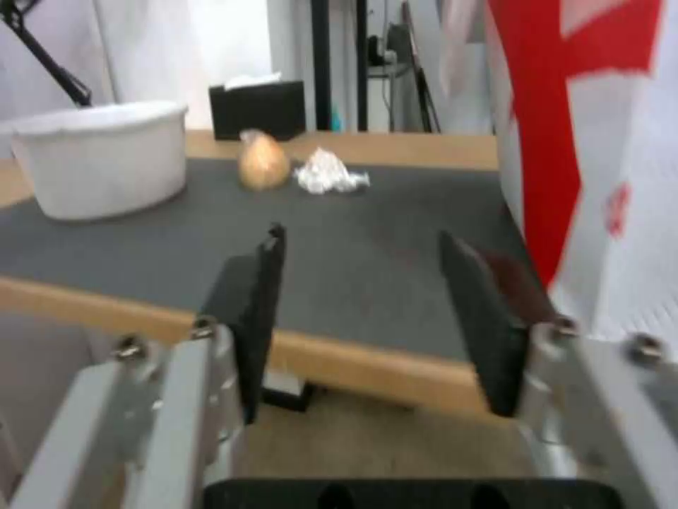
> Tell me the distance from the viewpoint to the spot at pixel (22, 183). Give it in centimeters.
Depth: 64.8 centimeters.
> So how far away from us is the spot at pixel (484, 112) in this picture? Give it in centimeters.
Approximately 278.1 centimeters.
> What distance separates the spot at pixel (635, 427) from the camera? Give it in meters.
I'd estimate 0.060 meters.
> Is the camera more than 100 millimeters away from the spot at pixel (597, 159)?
yes
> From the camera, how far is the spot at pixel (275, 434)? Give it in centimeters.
It's 122.0 centimeters away.
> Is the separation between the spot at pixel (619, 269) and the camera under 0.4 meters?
yes
